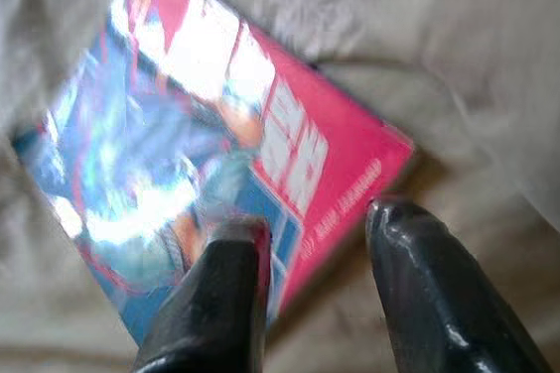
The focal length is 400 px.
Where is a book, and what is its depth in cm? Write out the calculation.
Position in the image: (186, 124)
Edge pixels: (106, 294), (284, 51)
Apparent span = sqrt((284 - 106)**2 + (294 - 51)**2) = 301 px
Real span ~ 15.3 cm
Distance from the camera = focal length * real span / apparent span = 400 * 15.3 / 301 = 20.3 cm
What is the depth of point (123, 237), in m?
0.211
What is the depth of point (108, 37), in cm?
24.7
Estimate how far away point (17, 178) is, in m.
0.270
